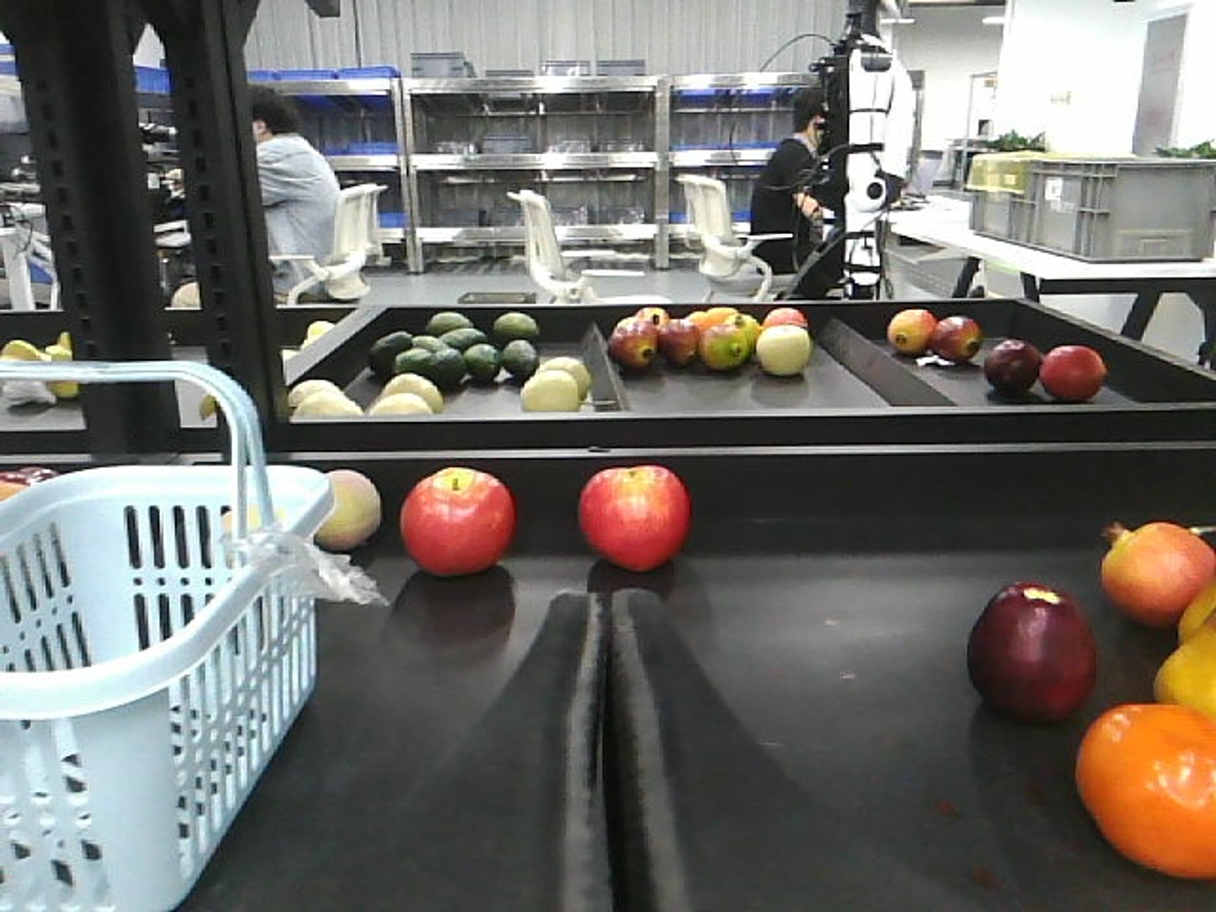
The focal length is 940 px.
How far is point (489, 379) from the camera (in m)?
1.42
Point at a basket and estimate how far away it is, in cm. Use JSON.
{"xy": [133, 665], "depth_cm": 39.2}
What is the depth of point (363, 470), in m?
0.91
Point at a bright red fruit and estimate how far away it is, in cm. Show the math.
Position in the image: (458, 519)
Edges: (399, 522), (515, 522)
Apparent span = 515 − 399 = 116 px
True span ≈ 9.8 cm
Distance = focal length × true span / apparent span = 940 × 9.8 / 116 = 79.4 cm
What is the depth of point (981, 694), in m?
0.61
